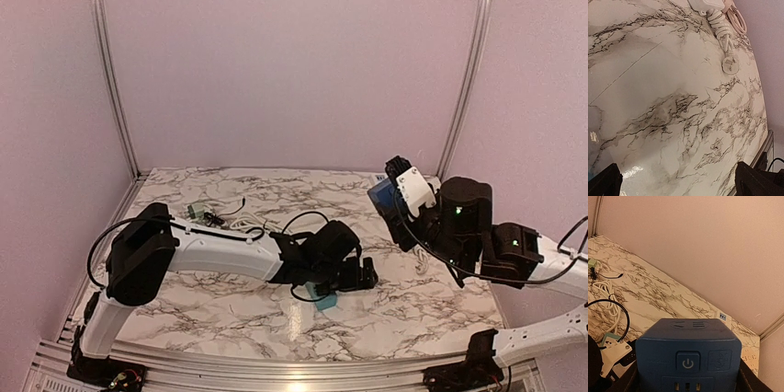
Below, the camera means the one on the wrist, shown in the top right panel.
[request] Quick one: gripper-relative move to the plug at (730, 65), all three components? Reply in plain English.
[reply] Estimate: 0.092 m to the right, 0.051 m up and 0.163 m forward.
